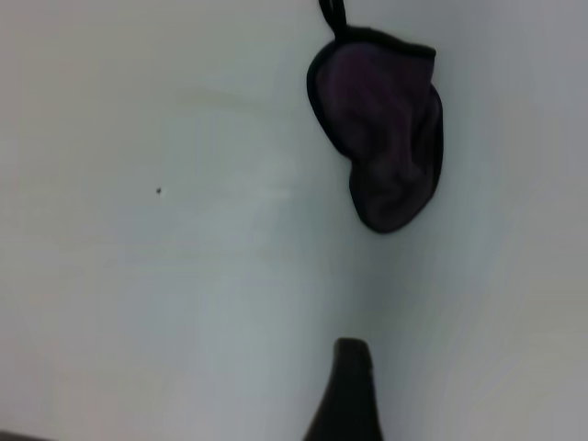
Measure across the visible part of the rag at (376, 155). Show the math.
Real size ≈ 16.9 cm
Edge pixels: (371, 29), (380, 233)
Size in the image = √((380 − 371)² + (233 − 29)²) = 204 px
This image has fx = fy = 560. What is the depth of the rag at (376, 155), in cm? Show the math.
Distance = focal length × real size ÷ size in the image = 560 × 16.9 ÷ 204 = 46.4 cm
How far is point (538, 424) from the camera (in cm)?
50.8
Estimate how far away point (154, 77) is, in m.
0.463
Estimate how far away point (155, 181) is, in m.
0.472
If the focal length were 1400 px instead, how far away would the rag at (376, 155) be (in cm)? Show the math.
Distance = focal length × real size ÷ size in the image = 1400 × 16.9 ÷ 204 = 116.0 cm
